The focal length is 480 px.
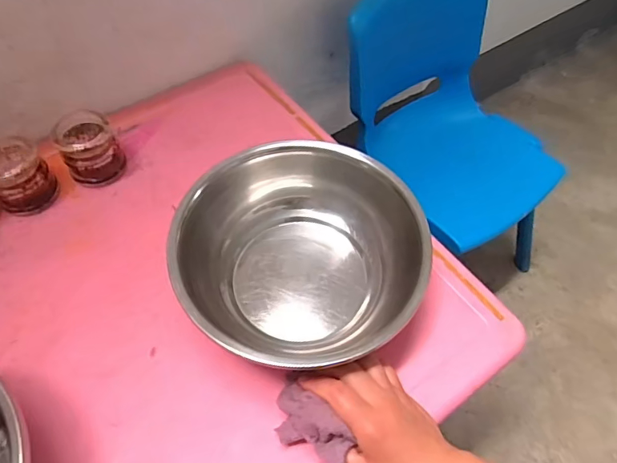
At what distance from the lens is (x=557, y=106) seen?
1467 millimetres

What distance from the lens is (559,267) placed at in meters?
1.17

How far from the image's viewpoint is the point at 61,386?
18.89 inches

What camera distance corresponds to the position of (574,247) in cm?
118.5

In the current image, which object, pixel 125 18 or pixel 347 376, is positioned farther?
pixel 125 18

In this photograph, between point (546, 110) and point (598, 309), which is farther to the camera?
point (546, 110)

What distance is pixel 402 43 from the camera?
0.81m

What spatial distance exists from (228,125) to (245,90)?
0.255ft

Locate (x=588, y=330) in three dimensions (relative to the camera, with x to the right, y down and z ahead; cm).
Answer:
(62.5, 22.1, 107.2)

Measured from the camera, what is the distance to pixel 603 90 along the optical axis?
1.47 meters

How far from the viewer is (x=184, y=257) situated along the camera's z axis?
0.48 meters

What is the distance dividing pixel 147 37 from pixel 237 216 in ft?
1.03

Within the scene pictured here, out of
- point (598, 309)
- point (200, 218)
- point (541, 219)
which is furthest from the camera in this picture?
point (541, 219)

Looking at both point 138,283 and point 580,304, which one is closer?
point 138,283

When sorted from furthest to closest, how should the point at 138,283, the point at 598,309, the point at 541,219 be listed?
the point at 541,219
the point at 598,309
the point at 138,283

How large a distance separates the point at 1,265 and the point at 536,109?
1470 mm

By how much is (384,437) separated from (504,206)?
1.916 feet

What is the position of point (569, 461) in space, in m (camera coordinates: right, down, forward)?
(0.499, 0.441, 0.921)

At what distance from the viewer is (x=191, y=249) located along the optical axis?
0.49 metres

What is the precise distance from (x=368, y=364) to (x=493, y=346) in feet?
0.49

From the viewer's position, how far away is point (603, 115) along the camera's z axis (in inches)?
55.67

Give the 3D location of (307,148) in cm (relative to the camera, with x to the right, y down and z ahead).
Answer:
(-0.1, -9.0, 52.1)

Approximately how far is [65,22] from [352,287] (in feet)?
1.54
